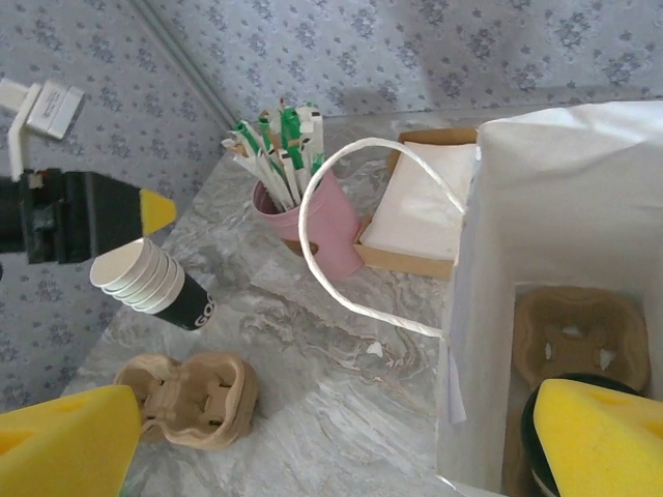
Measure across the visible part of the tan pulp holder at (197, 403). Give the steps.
Physical size ≈ 9.9 cm
Edges: (185, 361), (185, 444)
Size in the image = 444 - 361 = 83 px
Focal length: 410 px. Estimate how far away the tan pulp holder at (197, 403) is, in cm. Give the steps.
Depth = focal length × physical size / size in the image = 410 × 9.9 / 83 = 48.9 cm
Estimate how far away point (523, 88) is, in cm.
61.8
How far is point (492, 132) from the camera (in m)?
0.261
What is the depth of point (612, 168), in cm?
25.7
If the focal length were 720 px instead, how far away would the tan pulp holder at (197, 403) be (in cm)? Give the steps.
Depth = focal length × physical size / size in the image = 720 × 9.9 / 83 = 85.9 cm
